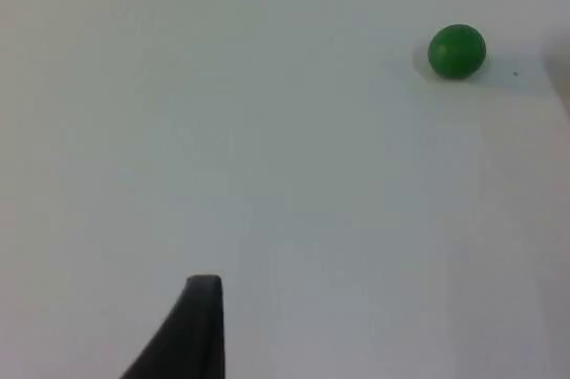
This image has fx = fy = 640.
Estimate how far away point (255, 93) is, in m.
0.527
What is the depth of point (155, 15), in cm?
59.1
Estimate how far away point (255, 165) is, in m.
0.481
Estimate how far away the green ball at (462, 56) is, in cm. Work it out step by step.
Actual span ~ 4.2 cm
Edges: (438, 33), (476, 70)
Span in the image = sqrt((476 - 438)**2 + (70 - 33)**2) = 53 px
Distance = focal length * actual span / span in the image = 640 * 4.2 / 53 = 50.7 cm
